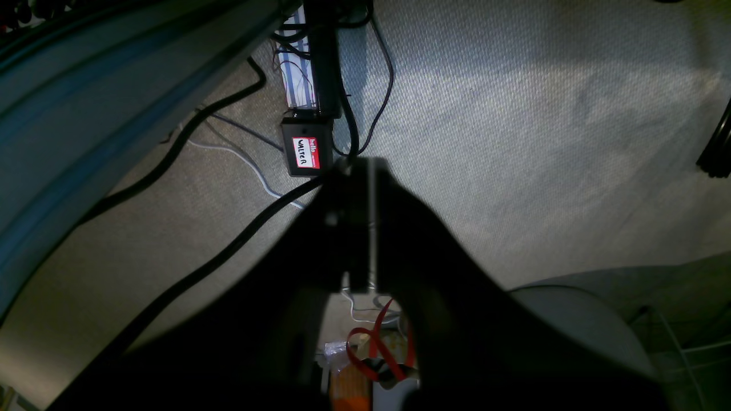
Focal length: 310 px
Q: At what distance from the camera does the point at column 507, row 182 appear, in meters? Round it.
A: 0.76
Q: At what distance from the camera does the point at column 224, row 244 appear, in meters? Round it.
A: 0.87
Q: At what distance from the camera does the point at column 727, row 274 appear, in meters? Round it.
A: 1.02
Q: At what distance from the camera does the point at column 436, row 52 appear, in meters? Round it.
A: 0.56
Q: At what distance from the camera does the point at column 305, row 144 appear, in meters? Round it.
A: 0.58
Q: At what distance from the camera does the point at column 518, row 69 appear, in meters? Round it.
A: 0.58
